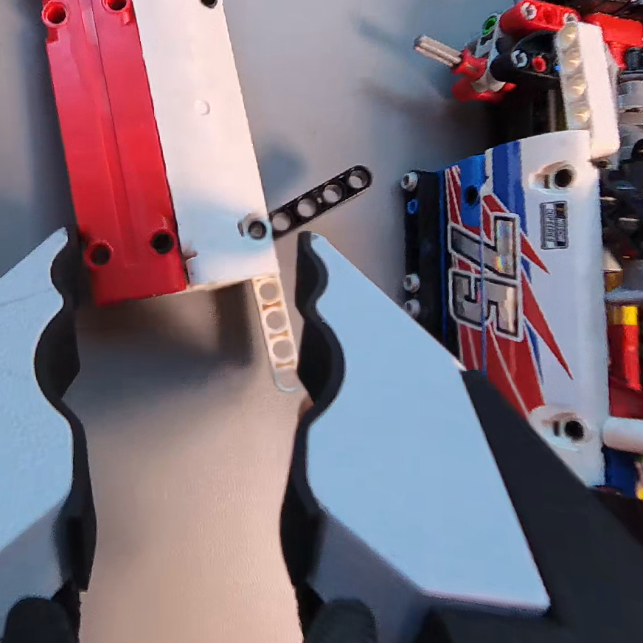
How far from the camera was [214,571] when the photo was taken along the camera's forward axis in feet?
0.542

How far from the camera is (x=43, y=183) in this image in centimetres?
14.4

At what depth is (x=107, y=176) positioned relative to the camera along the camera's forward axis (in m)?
0.138

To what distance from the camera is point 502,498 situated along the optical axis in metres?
0.079

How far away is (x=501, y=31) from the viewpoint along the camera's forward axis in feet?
0.638
